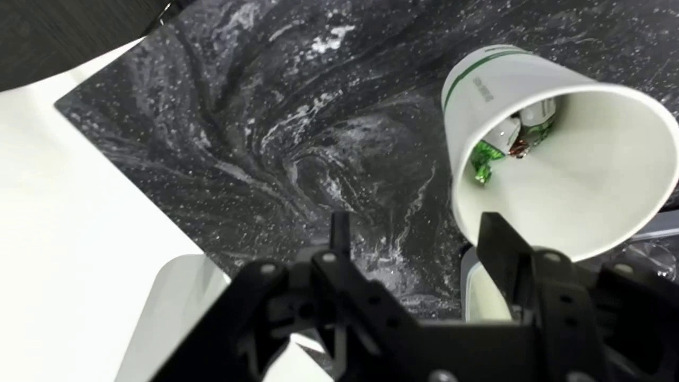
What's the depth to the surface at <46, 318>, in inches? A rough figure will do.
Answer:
approximately 21 in
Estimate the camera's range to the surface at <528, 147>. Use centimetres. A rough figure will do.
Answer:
approximately 24 cm
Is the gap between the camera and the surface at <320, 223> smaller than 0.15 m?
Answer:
nope
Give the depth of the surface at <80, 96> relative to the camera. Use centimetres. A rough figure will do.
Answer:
approximately 25 cm
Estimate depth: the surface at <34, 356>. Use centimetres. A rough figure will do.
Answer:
approximately 50 cm
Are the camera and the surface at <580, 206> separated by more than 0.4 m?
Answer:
nope
